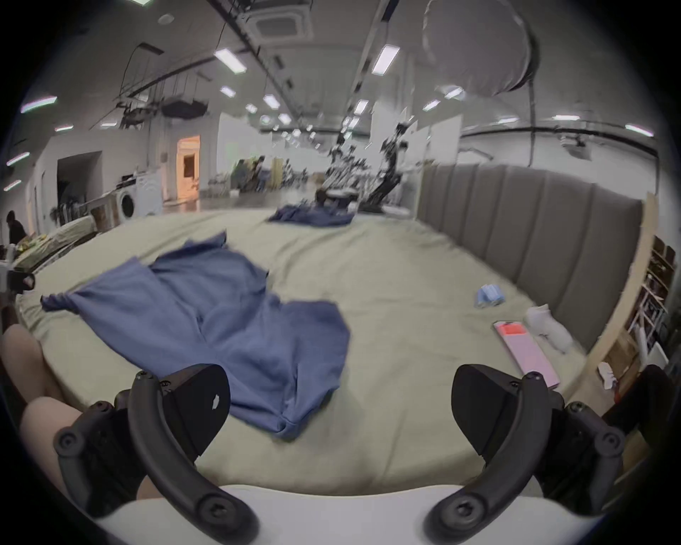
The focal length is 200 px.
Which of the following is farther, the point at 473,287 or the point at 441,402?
the point at 473,287

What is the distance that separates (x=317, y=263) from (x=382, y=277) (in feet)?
0.492

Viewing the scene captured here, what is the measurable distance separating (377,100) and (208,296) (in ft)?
23.067

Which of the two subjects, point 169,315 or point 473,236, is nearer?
point 169,315

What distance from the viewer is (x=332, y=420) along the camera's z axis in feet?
0.516

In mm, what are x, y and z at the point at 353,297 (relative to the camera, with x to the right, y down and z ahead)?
(23, 43, 348)

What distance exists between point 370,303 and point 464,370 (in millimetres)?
266

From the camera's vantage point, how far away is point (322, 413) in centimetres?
16.3

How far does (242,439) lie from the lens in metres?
0.123

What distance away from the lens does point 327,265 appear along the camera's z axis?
454mm

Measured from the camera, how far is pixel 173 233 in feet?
1.981

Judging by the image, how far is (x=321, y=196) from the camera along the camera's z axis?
404.4cm

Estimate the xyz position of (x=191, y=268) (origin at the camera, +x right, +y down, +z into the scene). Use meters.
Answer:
(-0.331, -0.009, 0.369)

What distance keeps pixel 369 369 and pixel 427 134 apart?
12.792 ft

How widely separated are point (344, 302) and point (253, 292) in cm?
15.3

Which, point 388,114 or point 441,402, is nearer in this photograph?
point 441,402

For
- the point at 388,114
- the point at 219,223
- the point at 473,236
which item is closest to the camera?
the point at 473,236

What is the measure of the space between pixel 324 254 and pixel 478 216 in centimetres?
58.0

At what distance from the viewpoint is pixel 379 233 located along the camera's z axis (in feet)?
2.489

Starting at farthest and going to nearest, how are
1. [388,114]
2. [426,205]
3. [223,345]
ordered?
[388,114] → [426,205] → [223,345]

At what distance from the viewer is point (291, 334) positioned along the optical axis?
0.241m

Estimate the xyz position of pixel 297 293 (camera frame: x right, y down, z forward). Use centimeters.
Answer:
(-7.5, 3.6, 34.2)

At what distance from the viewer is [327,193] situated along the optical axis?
3.980 m
